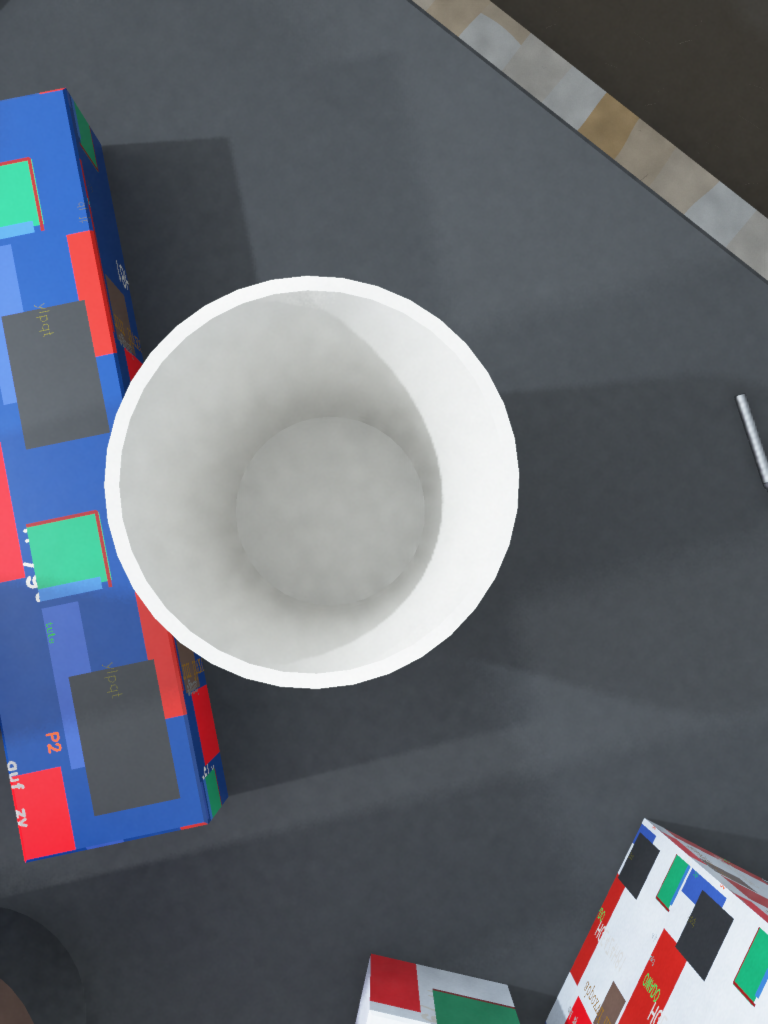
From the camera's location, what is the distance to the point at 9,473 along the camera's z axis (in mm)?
285

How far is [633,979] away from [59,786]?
0.484ft

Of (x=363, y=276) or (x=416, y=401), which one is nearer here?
(x=416, y=401)

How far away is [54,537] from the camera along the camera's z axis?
284mm

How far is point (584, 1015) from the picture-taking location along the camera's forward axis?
0.29 metres

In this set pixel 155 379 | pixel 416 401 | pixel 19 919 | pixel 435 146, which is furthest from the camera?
pixel 435 146

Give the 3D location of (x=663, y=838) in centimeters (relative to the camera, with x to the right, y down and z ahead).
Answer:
(7.3, 8.6, 29.4)

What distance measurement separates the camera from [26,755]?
28.0cm

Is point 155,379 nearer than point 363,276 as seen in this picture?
Yes

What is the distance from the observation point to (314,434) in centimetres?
32.1

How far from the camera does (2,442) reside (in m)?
0.29

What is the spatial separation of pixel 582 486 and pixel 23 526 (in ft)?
0.51

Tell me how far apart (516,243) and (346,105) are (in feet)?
0.21

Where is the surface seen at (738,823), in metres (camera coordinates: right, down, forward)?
(0.101, 0.088, 0.318)

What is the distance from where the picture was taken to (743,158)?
89.5 cm

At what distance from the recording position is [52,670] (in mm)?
281

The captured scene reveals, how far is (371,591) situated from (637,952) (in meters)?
0.12
